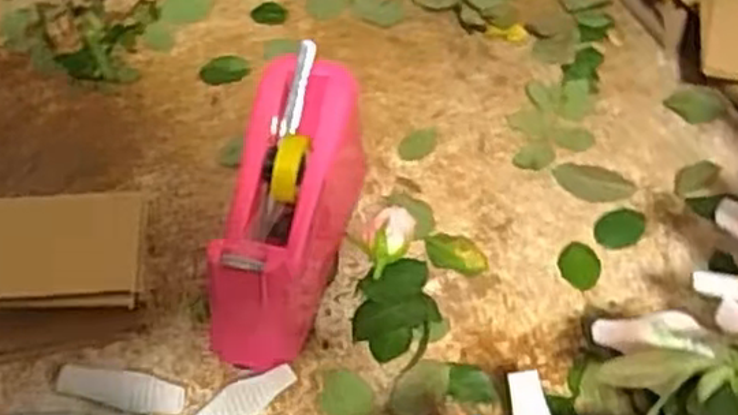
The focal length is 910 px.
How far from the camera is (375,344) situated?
0.633 meters

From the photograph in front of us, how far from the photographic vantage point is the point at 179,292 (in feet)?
2.135

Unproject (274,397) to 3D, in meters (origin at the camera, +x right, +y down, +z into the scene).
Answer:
(-0.063, 0.126, 0.604)

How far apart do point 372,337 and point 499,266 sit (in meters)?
0.112

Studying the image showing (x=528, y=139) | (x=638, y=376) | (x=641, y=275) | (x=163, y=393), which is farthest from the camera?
(x=528, y=139)

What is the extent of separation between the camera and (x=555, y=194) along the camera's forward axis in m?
0.710

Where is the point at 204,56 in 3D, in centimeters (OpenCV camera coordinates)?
(-14.3, -13.1, 78.5)

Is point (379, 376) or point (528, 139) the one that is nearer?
point (379, 376)

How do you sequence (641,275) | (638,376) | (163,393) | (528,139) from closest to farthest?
1. (638,376)
2. (163,393)
3. (641,275)
4. (528,139)

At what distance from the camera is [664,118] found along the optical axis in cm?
75.4

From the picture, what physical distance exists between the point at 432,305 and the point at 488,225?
0.083 meters

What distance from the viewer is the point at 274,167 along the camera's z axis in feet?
2.033

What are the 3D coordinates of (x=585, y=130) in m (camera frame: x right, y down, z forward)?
(0.177, -0.063, 0.747)

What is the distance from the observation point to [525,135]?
745mm

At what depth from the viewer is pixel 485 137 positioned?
745 mm

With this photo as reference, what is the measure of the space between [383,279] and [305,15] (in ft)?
0.924

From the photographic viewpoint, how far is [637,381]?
478 mm

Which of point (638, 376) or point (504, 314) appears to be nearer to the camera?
point (638, 376)

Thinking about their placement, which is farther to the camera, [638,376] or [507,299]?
[507,299]

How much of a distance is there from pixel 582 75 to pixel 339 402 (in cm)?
34.7

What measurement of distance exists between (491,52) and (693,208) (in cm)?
21.7

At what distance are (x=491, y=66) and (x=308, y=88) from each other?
209 mm

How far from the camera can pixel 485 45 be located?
2.617ft
